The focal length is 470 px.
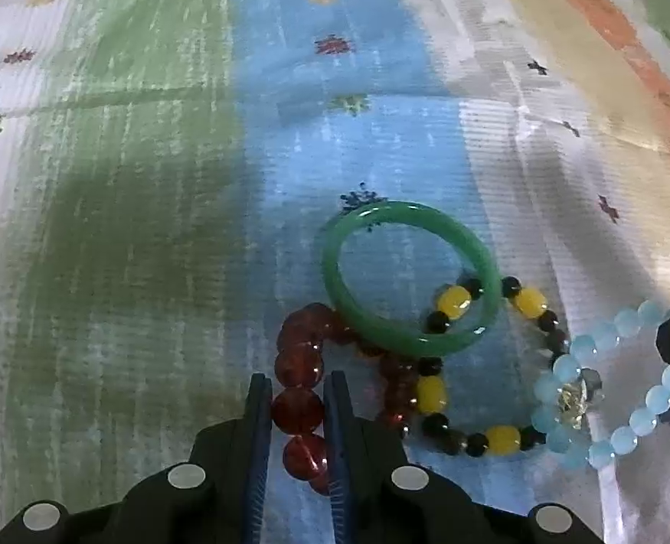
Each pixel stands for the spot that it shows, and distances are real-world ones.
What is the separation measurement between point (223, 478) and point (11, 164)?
186 mm

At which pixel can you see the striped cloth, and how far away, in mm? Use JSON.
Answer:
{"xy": [135, 154], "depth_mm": 193}

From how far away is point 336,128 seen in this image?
21.6cm

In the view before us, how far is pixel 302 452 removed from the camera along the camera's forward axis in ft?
0.370

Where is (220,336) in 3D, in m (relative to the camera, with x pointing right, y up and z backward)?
(-0.041, -0.023, -0.166)

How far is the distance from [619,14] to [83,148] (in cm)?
53.8

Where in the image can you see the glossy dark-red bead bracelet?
(296, 409)

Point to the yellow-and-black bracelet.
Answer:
[501, 437]

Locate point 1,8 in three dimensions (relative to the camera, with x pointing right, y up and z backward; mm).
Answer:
(-220, 181, -220)

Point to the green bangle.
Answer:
(410, 288)

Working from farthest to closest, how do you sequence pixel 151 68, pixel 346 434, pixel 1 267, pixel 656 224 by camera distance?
pixel 656 224
pixel 151 68
pixel 1 267
pixel 346 434

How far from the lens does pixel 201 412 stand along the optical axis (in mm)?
151

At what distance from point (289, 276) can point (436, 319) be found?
6.0 cm

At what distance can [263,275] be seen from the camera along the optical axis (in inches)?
7.15

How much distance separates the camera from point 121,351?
0.502 feet

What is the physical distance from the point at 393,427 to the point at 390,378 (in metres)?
0.019

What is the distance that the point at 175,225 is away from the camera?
0.182 m

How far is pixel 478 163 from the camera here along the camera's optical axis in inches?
8.88

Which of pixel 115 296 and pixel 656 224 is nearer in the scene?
pixel 115 296

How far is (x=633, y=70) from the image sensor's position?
0.339 meters

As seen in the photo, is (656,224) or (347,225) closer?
(347,225)
